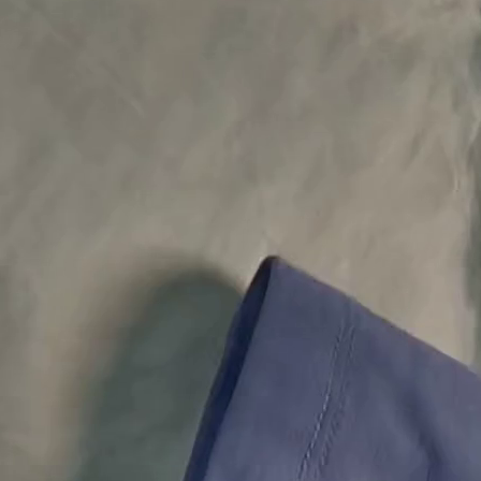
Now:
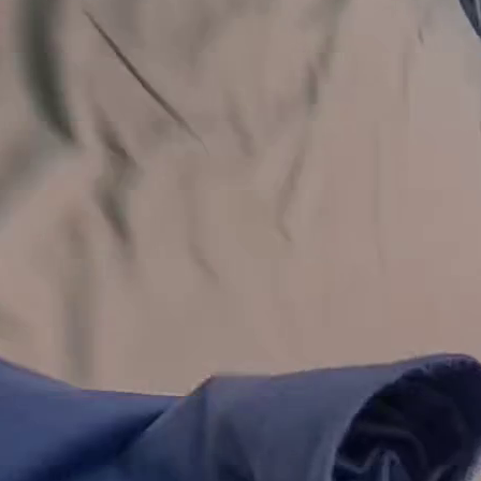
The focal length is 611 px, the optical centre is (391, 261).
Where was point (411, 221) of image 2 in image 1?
out of view
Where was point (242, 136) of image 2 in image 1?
out of view
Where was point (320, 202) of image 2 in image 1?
out of view
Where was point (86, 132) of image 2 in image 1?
out of view
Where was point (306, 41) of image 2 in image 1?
out of view
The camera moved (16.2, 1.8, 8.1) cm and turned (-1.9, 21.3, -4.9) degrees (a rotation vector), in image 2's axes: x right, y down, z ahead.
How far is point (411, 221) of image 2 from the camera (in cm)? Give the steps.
Match in image 1: out of view, so can't triangulate
Estimated depth: about 58.6 cm
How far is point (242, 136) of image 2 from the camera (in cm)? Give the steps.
Match in image 1: out of view, so can't triangulate
Estimated depth: about 37.7 cm
